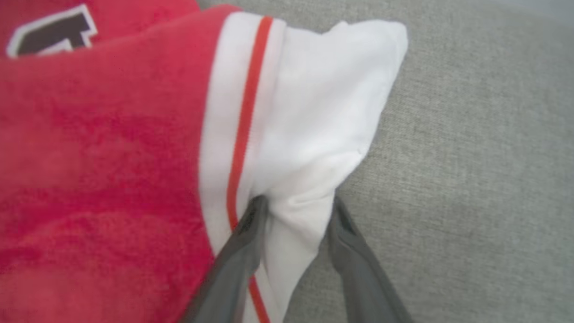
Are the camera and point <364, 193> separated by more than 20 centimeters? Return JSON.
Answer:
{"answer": false}
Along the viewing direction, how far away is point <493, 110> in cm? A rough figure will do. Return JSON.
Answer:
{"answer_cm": 14}
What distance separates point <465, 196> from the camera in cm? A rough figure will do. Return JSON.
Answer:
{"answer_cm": 12}
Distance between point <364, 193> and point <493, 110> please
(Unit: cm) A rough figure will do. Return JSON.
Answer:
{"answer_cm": 10}
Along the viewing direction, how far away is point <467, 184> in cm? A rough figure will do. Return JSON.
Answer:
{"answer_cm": 13}
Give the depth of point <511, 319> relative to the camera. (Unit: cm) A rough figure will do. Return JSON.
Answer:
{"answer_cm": 12}
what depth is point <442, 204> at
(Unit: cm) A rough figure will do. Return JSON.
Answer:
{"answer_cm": 12}
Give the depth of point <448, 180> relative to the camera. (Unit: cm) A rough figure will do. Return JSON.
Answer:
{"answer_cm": 13}
